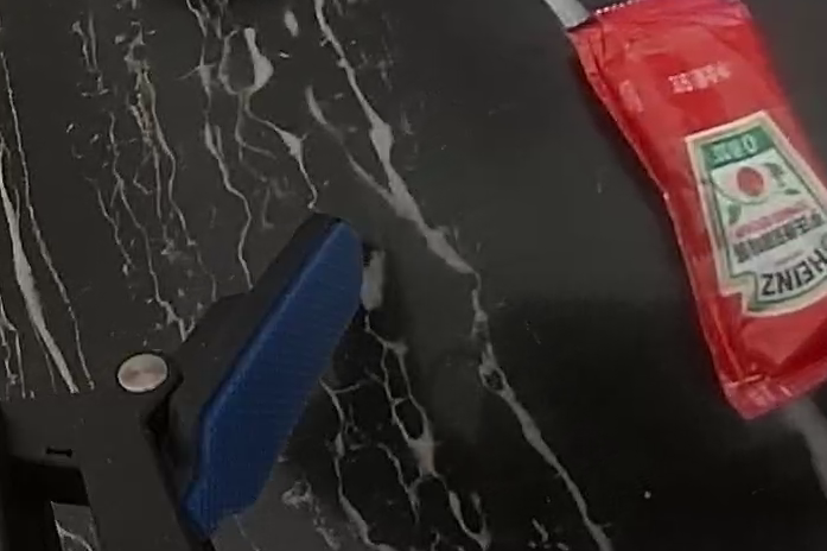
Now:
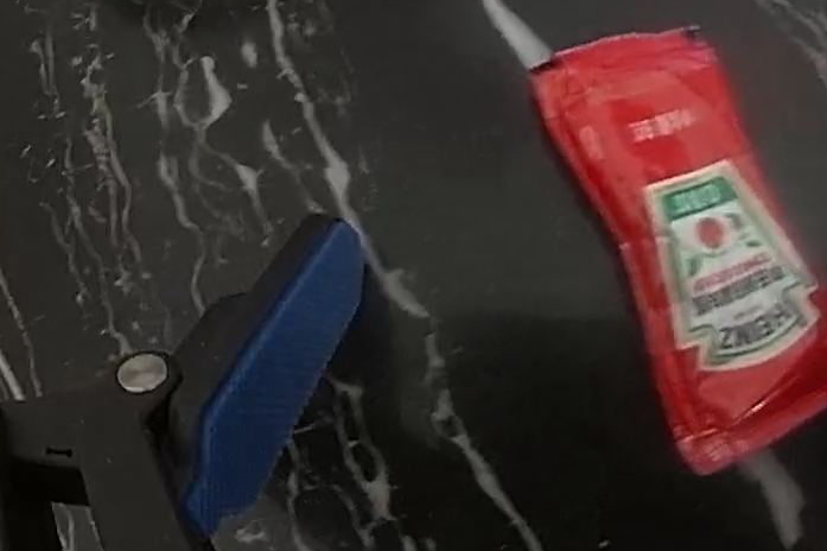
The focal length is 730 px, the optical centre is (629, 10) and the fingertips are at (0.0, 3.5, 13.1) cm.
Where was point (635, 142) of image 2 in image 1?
[674, 94]
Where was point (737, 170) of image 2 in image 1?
[773, 120]
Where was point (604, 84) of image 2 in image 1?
[641, 40]
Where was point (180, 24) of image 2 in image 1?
out of view
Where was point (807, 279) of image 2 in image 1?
out of view
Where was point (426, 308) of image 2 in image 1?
[470, 263]
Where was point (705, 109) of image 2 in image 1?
[740, 63]
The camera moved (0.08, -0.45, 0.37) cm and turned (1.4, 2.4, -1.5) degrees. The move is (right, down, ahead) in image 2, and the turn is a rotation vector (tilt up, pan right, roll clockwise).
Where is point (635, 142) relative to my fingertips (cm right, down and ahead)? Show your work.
In image 1: (674, 94)
Lens distortion: small
With the camera's turn undone = (674, 94) rotated by (-1.4, -2.4, 1.5) degrees = (641, 113)
Parallax in y = 113 − 142 = -29 px
Pixels from centre = 113 − 10 = 103 px
Depth = (focal length × move down − pixels from centre × move ahead) ÷ parallax = (730 × (-0.45) − 103 × 0.37) ÷ (-29) = (-328.5 − 38.11) ÷ (-29) = -366.61 ÷ (-29) = 12.6 cm
Right of the camera = (x − centre x) × depth ÷ focal length = (635 − 629) × 12.6 ÷ 730 = 0.1 cm
Down from the camera = (y − centre y) × depth ÷ focal length = (142 − 10) × 12.6 ÷ 730 = 2.3 cm
Offset = (right, down, depth) − fingertips = (0.1, 2.3, 12.6) − (0.0, 3.5, 13.1) = (0.1, -1.2, -0.5) cm
Between the fingers? maybe
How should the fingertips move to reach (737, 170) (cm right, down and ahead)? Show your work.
In image 1: (773, 120)
Lens distortion: small
With the camera's turn undone = (773, 120) rotated by (-1.4, -2.4, 1.5) degrees = (739, 141)
Parallax in y = 141 − 170 = -29 px
Pixels from centre = 141 − 10 = 131 px
Depth = (focal length × move down − pixels from centre × move ahead) ÷ parallax = (730 × (-0.45) − 131 × 0.37) ÷ (-29) = (-328.5 − 48.47) ÷ (-29) = -376.97 ÷ (-29) = 13.0 cm
Right of the camera = (x − centre x) × depth ÷ focal length = (737 − 629) × 13.0 ÷ 730 = 1.9 cm
Down from the camera = (y − centre y) × depth ÷ focal length = (170 − 10) × 13.0 ÷ 730 = 2.8 cm
Offset = (right, down, depth) − fingertips = (1.9, 2.8, 13.0) − (0.0, 3.5, 13.1) = (1.9, -0.7, -0.1) cm
Between the fingers? yes
